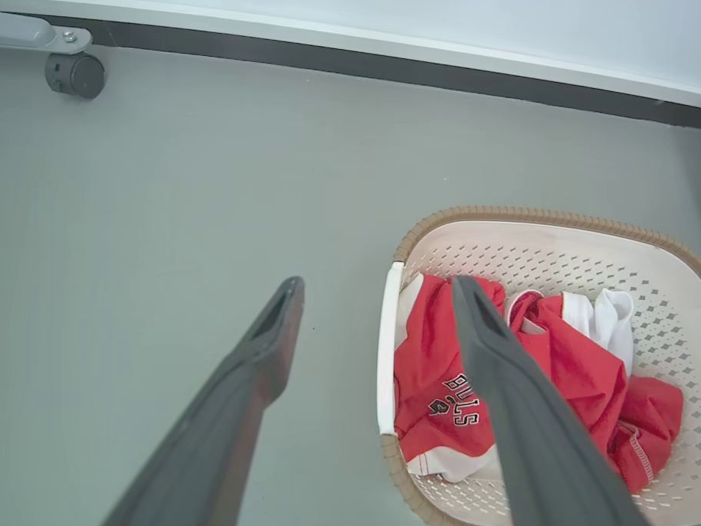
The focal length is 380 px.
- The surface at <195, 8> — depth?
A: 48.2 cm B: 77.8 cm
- A
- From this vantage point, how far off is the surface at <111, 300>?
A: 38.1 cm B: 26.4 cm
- A
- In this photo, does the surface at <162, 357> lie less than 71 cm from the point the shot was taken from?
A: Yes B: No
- A
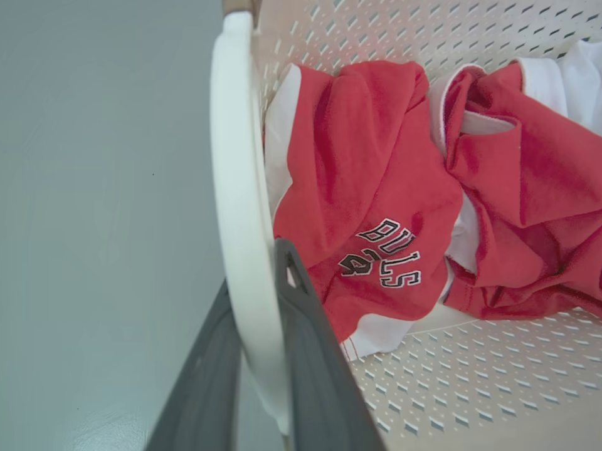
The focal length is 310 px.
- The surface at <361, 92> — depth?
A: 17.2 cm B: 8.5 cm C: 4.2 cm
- A
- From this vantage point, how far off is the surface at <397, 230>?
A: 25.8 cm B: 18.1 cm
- B
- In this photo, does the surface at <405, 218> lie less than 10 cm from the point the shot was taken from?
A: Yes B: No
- B
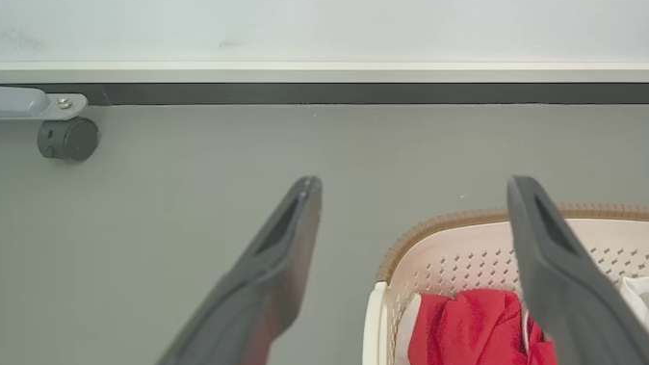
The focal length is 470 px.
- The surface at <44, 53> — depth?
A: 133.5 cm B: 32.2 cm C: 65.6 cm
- C
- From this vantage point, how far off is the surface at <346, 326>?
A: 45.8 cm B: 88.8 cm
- A
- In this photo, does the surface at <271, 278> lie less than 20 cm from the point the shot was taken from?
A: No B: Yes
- B
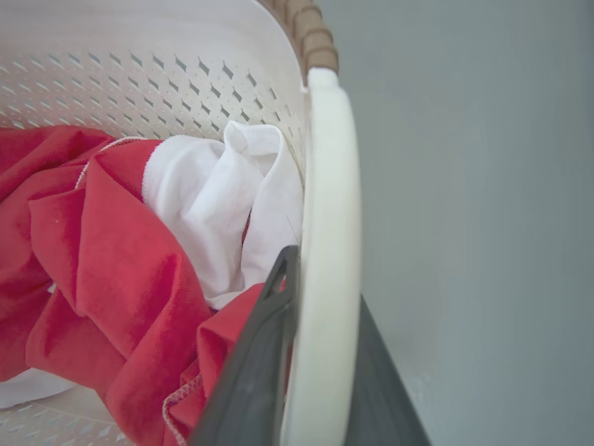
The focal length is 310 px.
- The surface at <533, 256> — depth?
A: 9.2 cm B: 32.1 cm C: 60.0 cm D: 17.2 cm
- D
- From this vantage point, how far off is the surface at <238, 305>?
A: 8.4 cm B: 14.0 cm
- B
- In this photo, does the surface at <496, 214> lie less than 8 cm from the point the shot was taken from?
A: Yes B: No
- B
